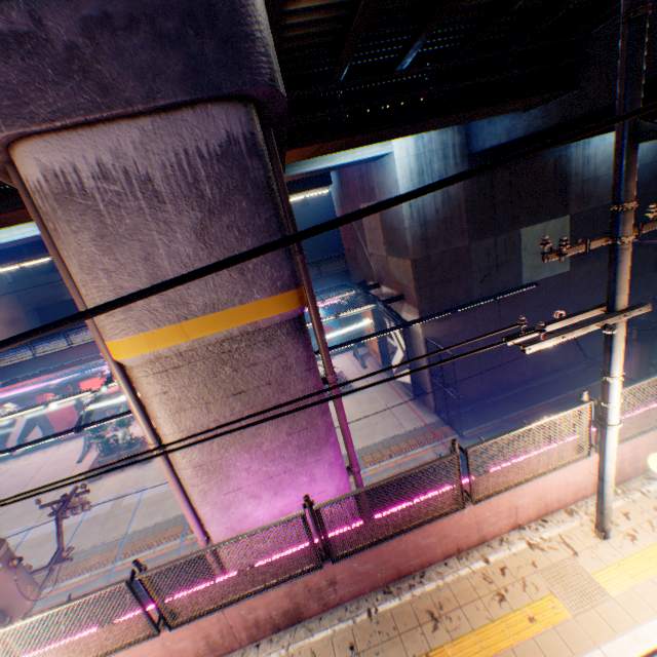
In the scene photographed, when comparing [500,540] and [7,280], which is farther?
[7,280]

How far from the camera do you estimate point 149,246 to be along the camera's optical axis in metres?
4.82

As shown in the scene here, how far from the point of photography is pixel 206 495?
20.6 ft

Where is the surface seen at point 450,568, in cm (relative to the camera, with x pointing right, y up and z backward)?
(211, -416, -571)

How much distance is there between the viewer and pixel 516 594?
5.15 meters

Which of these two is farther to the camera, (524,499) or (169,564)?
(524,499)

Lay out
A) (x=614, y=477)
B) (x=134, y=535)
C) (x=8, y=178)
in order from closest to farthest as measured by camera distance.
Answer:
(x=8, y=178)
(x=614, y=477)
(x=134, y=535)

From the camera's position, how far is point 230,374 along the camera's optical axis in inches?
225

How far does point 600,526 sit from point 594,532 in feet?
0.78

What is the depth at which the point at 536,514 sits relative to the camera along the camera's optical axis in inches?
239

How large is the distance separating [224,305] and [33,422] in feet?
99.0

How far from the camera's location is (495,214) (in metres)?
16.4

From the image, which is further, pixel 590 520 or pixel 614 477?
pixel 614 477

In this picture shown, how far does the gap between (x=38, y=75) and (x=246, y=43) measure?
2553 mm

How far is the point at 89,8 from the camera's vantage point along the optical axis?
390cm

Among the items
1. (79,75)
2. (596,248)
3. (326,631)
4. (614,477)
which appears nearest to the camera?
(79,75)

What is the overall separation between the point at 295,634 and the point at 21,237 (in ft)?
50.8

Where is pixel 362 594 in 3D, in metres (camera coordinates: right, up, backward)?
(0.59, -4.55, -5.61)

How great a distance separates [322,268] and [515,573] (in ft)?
112

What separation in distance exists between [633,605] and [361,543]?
3.92 metres

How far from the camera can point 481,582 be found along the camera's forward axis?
17.7ft

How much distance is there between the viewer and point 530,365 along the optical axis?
1969 cm

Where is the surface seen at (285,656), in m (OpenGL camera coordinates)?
(-0.66, -5.10, -5.11)
